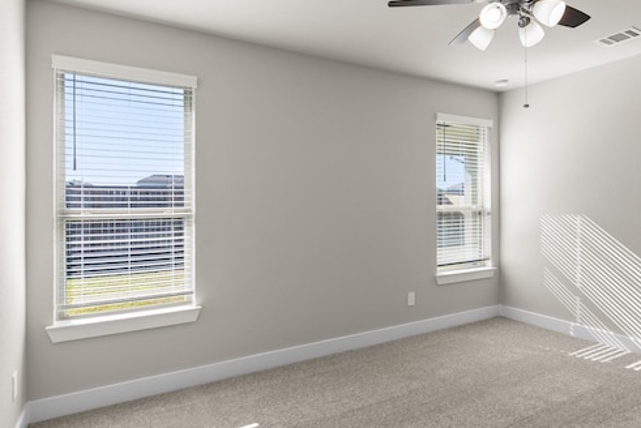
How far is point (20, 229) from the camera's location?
2.73 meters

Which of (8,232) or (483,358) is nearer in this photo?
(8,232)

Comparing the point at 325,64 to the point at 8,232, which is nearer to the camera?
the point at 8,232

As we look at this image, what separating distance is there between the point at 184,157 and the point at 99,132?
560mm

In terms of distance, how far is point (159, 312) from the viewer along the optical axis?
326cm

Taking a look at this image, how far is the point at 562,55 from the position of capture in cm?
376

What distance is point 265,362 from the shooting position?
3665 mm

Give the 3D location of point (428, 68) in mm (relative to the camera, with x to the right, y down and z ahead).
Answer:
(1022, -1366, 4223)

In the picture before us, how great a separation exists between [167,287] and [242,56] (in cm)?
182

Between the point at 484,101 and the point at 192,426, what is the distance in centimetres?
426

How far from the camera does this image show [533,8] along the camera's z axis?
2197mm

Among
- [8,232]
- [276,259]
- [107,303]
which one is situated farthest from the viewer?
[276,259]

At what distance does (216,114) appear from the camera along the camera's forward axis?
11.4ft

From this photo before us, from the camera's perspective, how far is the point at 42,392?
9.59ft

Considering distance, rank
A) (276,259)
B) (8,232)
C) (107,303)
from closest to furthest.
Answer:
1. (8,232)
2. (107,303)
3. (276,259)

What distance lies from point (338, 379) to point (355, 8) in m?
2.62

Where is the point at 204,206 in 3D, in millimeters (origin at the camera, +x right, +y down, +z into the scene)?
(-847, -53, 3422)

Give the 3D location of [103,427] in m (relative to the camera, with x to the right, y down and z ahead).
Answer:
(-1.27, 1.26, 2.79)

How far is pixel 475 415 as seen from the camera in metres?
2.75

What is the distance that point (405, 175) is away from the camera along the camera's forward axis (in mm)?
4437

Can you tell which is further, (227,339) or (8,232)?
(227,339)

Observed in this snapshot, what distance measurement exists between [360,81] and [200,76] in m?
1.47

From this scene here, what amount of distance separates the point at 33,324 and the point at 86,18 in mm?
1947
